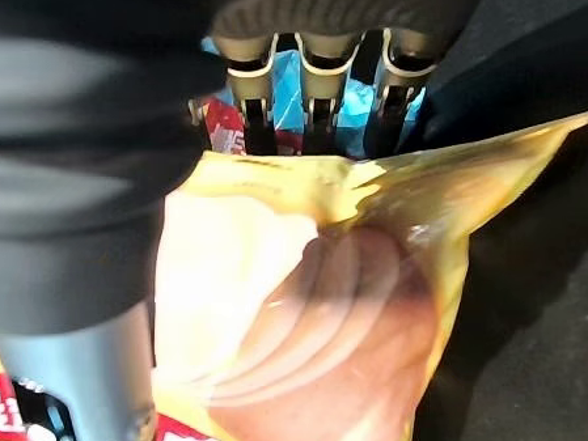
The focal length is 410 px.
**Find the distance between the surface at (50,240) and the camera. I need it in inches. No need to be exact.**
About 2 inches.

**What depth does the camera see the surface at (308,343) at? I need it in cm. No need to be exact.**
The camera is 9 centimeters from the surface at (308,343).

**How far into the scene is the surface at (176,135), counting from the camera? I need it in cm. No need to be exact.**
5 centimeters from the camera.

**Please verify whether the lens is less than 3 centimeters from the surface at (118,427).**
No.

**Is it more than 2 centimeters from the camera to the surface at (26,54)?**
Yes.

